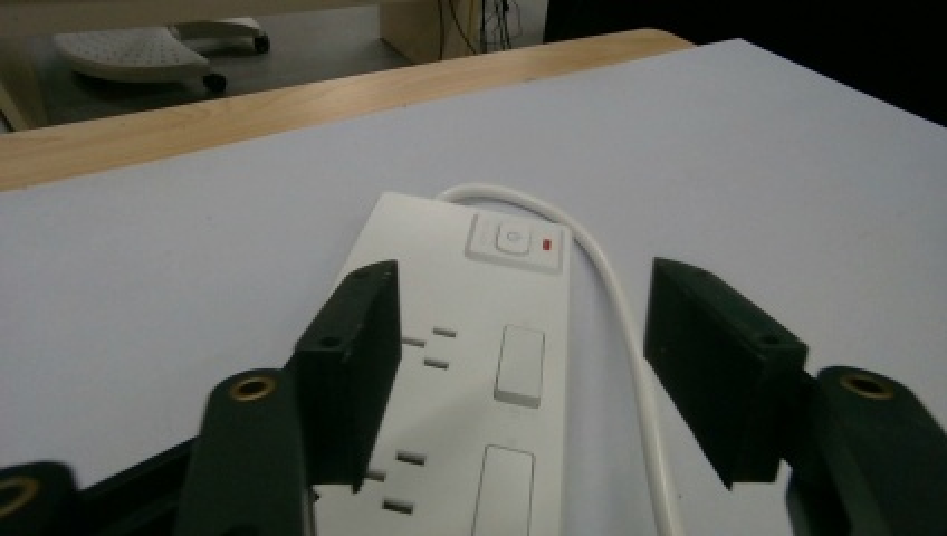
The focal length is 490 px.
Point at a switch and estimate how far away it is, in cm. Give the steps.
Location: (517, 389)
Edges: (501, 363), (540, 369)
Size in pixels = √((540 - 501)² + (369 - 363)²) = 39 px
True size ≈ 1.3 cm
Distance from the camera = focal length · true size / size in pixels = 490 · 1.3 / 39 = 16.3 cm
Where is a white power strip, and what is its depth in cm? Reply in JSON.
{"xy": [465, 470], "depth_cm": 13.0}
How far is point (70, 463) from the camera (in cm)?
14.4
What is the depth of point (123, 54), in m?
1.413
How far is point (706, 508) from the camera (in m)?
0.155
